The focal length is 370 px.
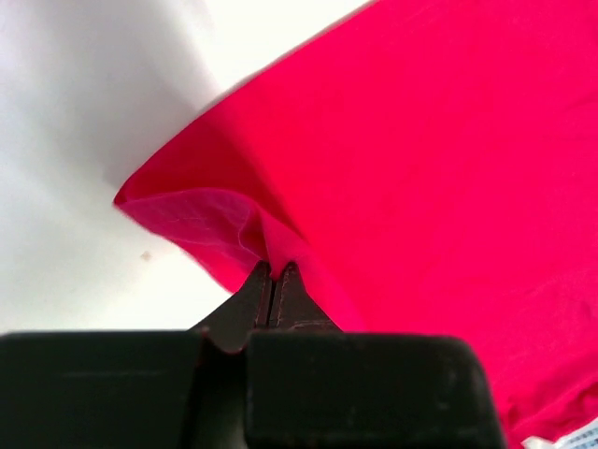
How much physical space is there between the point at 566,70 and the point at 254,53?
18.4 cm

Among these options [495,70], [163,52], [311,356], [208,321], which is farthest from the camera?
[495,70]

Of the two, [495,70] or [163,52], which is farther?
[495,70]

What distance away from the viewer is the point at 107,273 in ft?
0.744

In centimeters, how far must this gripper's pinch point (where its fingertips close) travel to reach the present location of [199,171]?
8.2

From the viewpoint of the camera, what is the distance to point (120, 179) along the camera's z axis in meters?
0.191

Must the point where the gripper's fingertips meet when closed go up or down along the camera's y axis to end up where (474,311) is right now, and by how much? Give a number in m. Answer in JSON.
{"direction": "down", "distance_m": 0.059}

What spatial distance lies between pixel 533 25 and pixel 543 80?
0.120ft

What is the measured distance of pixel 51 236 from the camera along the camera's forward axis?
0.204m

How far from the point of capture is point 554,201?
272mm

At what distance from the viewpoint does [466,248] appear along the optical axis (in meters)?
0.282

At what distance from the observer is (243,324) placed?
8.4cm

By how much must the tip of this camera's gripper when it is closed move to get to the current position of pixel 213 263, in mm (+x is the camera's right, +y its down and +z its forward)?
(-44, 5, 81)

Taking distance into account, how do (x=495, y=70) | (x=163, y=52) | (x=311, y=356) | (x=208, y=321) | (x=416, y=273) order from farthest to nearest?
1. (x=416, y=273)
2. (x=495, y=70)
3. (x=163, y=52)
4. (x=208, y=321)
5. (x=311, y=356)

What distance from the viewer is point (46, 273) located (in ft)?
0.716

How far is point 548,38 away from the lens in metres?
0.198

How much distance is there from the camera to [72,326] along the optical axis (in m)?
0.249

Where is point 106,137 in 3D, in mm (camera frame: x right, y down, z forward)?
(-90, -44, 177)

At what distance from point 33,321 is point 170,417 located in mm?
263

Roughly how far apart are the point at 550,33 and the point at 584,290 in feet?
0.847

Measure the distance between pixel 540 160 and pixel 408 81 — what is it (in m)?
0.124

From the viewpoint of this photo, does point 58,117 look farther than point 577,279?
No

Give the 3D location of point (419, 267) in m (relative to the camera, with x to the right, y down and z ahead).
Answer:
(0.098, 0.031, 0.283)

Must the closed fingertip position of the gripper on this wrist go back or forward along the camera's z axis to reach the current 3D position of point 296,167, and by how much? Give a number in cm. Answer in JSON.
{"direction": "forward", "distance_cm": 6.3}

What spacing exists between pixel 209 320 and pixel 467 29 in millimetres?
193

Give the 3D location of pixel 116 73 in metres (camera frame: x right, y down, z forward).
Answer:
(-0.078, -0.068, 0.161)

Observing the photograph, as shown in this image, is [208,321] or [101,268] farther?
[101,268]
